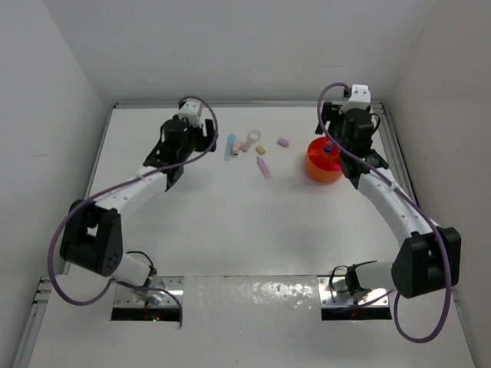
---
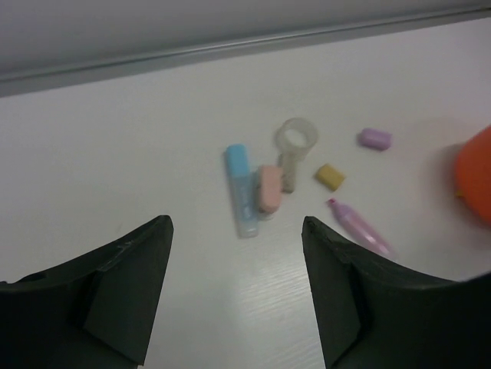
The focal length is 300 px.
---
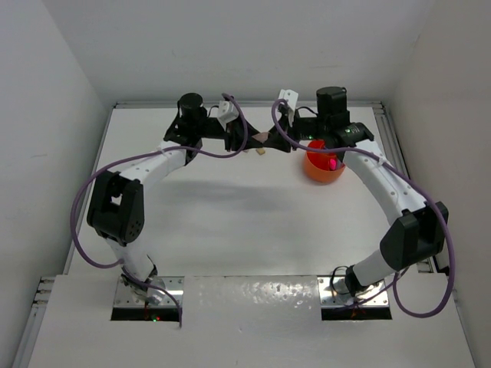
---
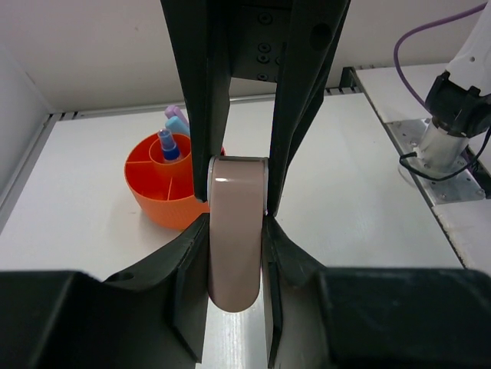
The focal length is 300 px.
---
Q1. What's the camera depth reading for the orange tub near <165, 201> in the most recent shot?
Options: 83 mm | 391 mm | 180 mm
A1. 391 mm

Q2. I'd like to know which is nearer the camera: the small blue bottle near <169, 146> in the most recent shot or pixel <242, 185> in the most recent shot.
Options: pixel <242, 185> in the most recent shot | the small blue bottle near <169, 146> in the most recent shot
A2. pixel <242, 185> in the most recent shot

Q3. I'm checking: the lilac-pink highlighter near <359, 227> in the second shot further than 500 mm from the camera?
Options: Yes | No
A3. No

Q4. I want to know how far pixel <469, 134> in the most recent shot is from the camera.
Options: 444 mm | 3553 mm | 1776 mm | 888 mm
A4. 444 mm

